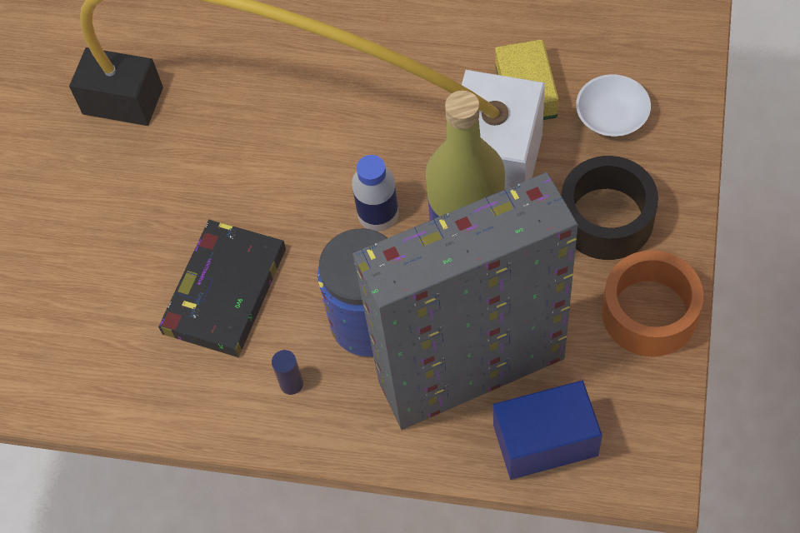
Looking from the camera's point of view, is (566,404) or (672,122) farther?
(672,122)

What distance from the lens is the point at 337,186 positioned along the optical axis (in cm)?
154.5

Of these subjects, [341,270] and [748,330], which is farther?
[748,330]

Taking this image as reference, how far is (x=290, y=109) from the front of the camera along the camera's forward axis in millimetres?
1597

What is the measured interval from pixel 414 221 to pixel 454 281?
35.3cm

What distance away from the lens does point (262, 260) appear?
4.868 ft

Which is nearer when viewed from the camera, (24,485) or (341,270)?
(341,270)

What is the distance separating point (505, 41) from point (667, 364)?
1.457 feet

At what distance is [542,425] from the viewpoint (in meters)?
1.333

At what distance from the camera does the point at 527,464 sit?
134.4 centimetres

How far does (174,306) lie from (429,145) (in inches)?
13.41

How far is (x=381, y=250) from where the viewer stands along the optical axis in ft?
3.865

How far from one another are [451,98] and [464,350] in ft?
0.788

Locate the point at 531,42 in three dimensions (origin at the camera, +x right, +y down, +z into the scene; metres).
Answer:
(0.149, -0.254, 1.572)

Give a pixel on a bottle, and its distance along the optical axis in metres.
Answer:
(375,194), 1.451 metres

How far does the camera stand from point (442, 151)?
1290mm

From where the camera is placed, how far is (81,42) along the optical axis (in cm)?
166.3

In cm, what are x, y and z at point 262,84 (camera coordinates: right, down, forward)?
(-16.1, -21.3, 161.6)

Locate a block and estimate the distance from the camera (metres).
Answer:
(547, 430), 1.330 metres
